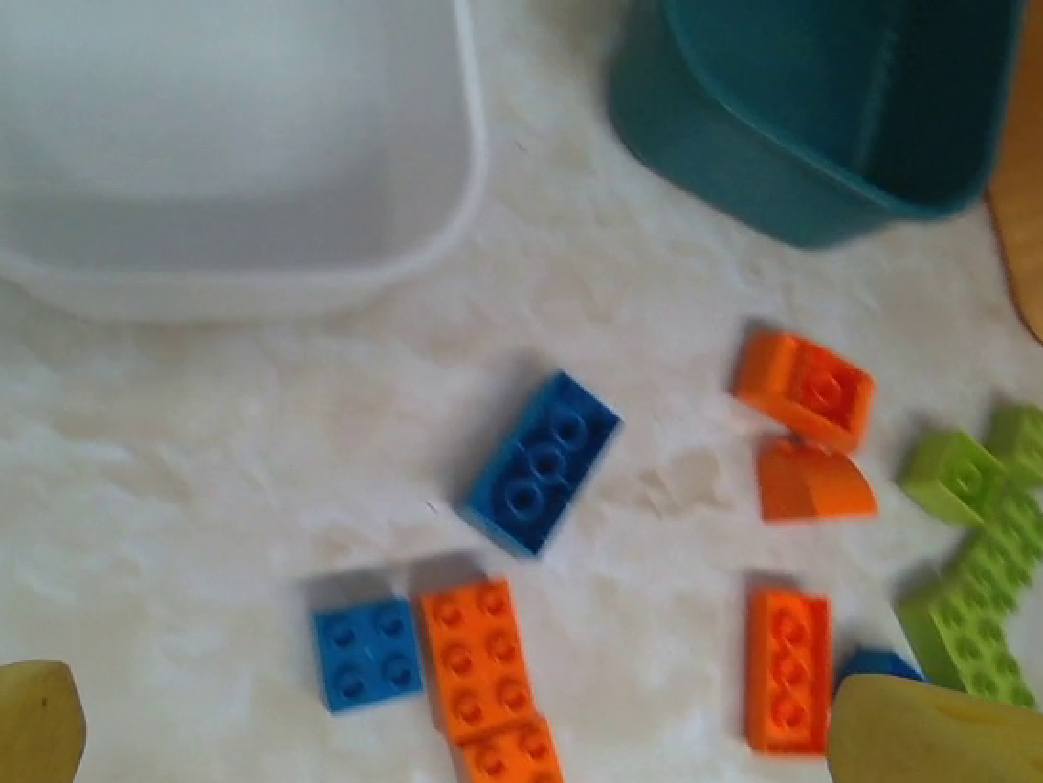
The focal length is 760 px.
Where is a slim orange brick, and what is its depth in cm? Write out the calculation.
Location: (789, 621)
Edges: (789, 590), (789, 755)
Size in pixels = 755 - 590 = 165 px
True size ≈ 6.4 cm
Distance = focal length × true size / size in pixels = 760 × 6.4 / 165 = 29.5 cm
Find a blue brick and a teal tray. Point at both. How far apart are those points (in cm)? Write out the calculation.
Blue brick: pixel (515, 502), depth ≈ 27.1 cm
Teal tray: pixel (821, 100), depth ≈ 37.3 cm
Difference across the image ≈ 25.1 cm
Depth difference = 37.3 - 27.1 = 10.2 cm
Straight-line distance = √(difference across the image² + depth difference²) = √(25.1² + 10.2²) = 27.1 cm
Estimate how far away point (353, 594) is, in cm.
26.4
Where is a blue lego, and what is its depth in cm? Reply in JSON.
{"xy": [873, 655], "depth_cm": 30.8}
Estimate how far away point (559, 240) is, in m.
0.314
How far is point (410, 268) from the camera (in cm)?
22.3
